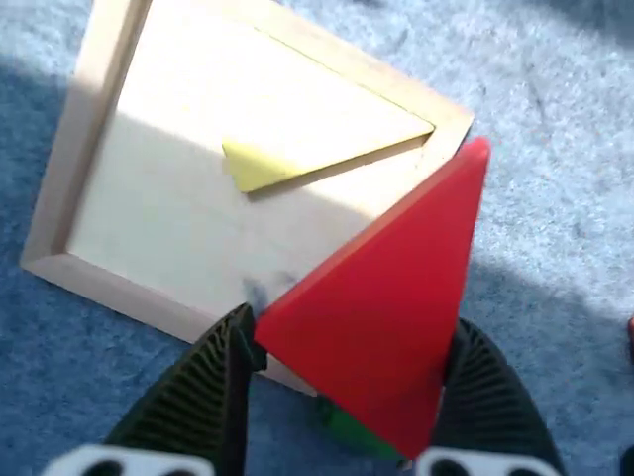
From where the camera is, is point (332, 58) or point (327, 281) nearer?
point (327, 281)

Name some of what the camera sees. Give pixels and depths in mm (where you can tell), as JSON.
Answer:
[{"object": "yellow triangle", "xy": [298, 160], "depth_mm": 153}, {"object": "square wooden tray", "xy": [87, 160], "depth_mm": 157}, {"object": "large red triangle", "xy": [386, 288]}]

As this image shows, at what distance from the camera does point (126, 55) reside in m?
0.15

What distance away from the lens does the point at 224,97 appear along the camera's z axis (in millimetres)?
151

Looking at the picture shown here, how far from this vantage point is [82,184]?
0.16m

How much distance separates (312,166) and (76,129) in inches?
3.17

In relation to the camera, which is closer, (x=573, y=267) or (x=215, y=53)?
(x=215, y=53)

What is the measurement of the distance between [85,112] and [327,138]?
8.1cm

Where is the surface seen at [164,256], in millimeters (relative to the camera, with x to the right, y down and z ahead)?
(-62, 7, 169)

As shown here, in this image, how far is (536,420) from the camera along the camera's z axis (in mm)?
84

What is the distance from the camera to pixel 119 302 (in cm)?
17.3

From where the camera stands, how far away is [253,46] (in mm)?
147

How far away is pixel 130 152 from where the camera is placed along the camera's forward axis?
15.8cm

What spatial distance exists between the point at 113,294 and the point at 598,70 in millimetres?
190

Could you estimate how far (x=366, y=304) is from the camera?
108 millimetres

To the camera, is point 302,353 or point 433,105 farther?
point 433,105

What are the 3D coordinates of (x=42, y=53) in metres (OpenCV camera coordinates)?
(-0.097, -0.063, 0.152)

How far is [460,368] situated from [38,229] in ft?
0.49
